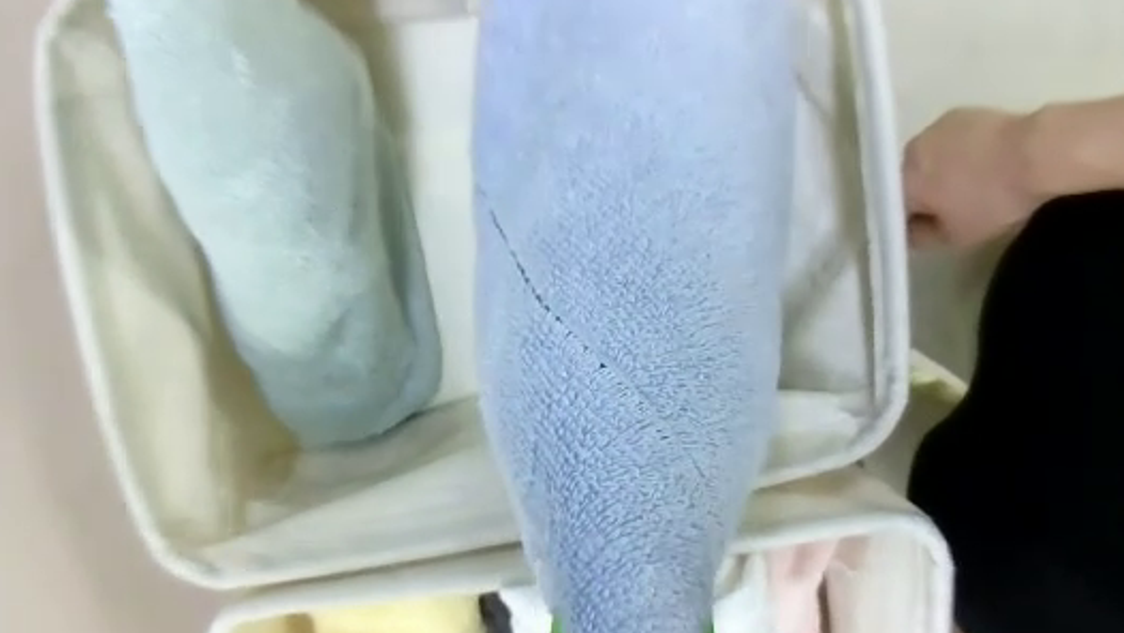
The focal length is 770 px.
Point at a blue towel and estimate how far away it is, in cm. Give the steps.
Pixel: (635, 82)
Edges: (480, 356), (779, 363)
Apparent span = √((779 - 480)² + (363 - 356)²) = 299 px
Physical span ≈ 5.4 cm
Depth = focal length · physical span / apparent span = 770 · 5.4 / 299 = 13.9 cm
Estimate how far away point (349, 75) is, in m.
0.24
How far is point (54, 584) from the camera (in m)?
0.36
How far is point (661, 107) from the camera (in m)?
0.14
